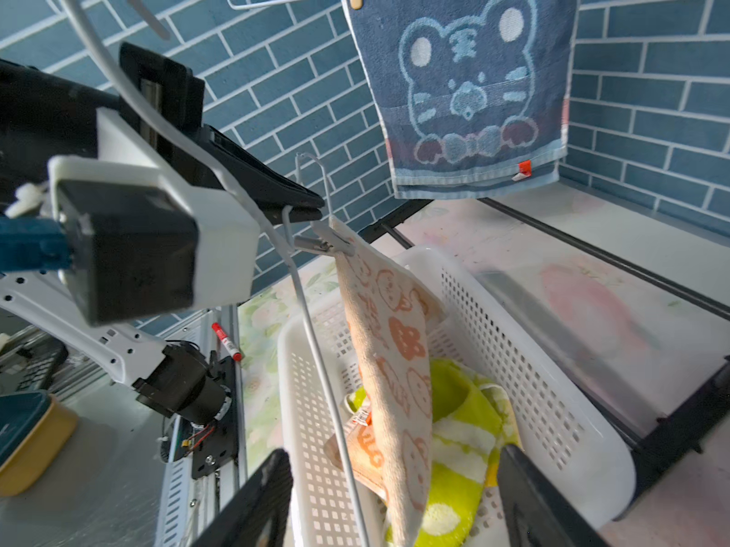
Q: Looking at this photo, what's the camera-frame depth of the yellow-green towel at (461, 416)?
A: Its depth is about 31.0 cm.
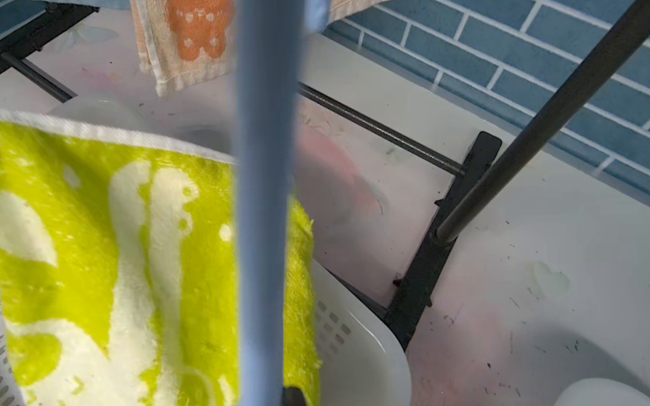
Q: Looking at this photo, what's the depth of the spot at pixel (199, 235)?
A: Its depth is about 21.4 cm.
